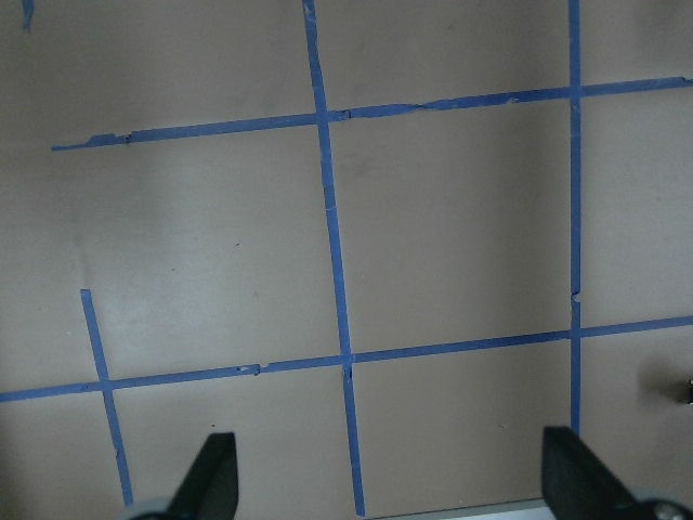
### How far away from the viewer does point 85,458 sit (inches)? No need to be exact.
About 21 inches.

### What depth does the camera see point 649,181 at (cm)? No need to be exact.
About 49 centimetres.

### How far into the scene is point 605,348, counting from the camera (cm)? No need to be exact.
About 52 centimetres.

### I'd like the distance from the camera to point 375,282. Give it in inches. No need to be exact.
About 20 inches.

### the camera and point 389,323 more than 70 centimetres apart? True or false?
False.

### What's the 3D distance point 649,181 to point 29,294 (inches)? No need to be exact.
About 24 inches.

